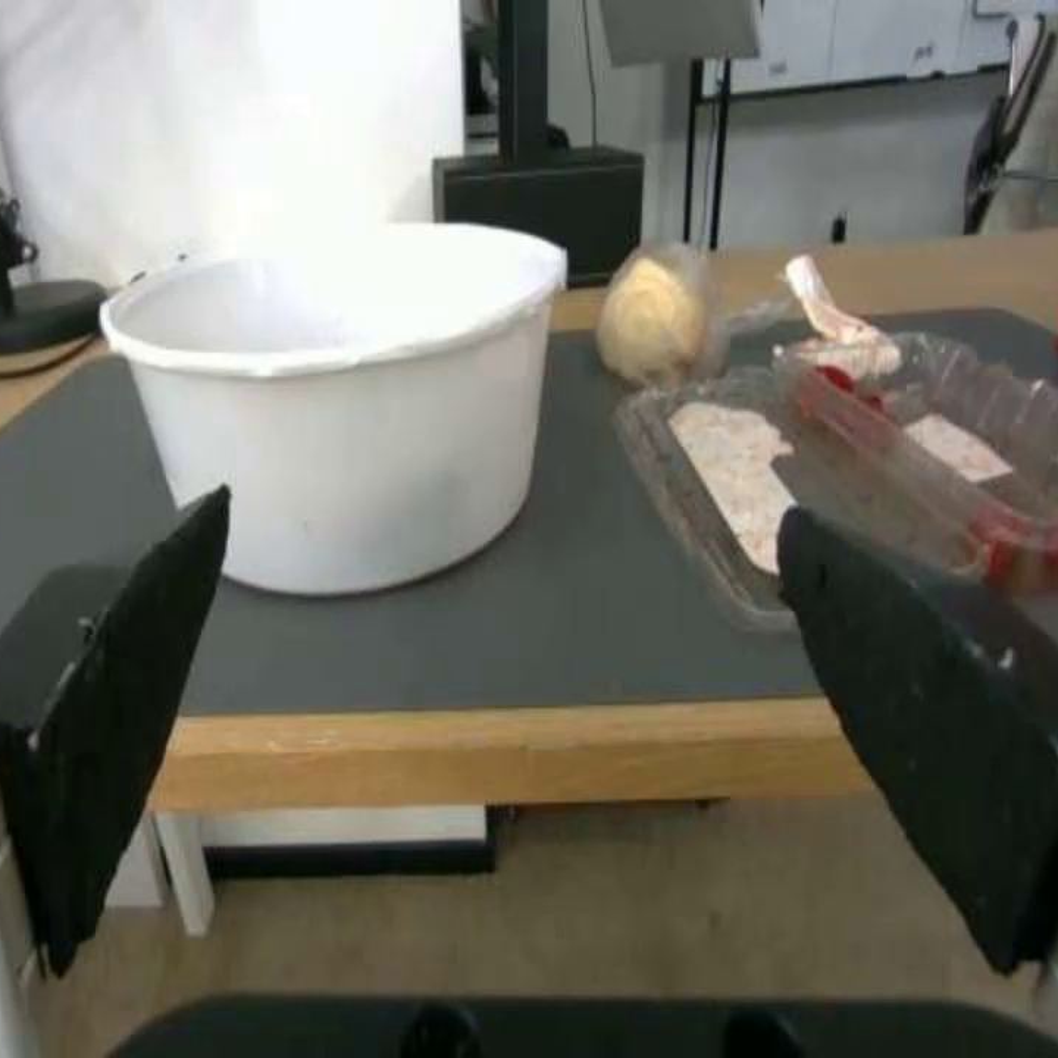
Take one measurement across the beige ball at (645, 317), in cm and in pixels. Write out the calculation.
Actual size ≈ 7.7 cm
Opposite edges: (598, 324), (709, 310)
Size in pixels = √((709 - 598)² + (324 - 310)²) = 112 px
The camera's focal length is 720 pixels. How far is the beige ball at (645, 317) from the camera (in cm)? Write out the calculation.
Distance from the camera = focal length × actual size / size in pixels = 720 × 7.7 / 112 = 49.5 cm
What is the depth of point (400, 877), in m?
1.233
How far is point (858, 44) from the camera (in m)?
2.686
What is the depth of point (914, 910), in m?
1.121
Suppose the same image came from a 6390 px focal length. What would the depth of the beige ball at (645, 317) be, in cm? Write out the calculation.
Distance from the camera = focal length × actual size / size in pixels = 6390 × 7.7 / 112 = 439.3 cm
